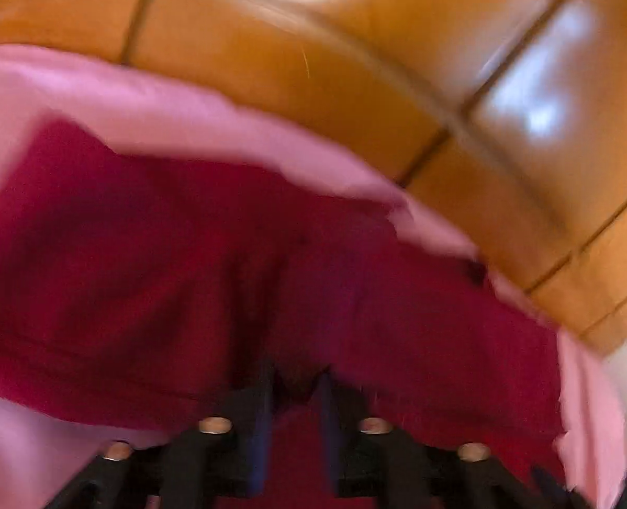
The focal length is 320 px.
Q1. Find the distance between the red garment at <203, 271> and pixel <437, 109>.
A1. 36.0 centimetres

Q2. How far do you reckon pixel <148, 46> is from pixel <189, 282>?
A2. 33.9 centimetres

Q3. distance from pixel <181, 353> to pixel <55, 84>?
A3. 30.9 centimetres

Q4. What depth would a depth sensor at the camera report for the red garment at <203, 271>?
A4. 15.0 centimetres

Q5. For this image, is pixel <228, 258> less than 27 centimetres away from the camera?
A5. yes

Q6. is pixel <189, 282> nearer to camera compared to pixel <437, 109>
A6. yes

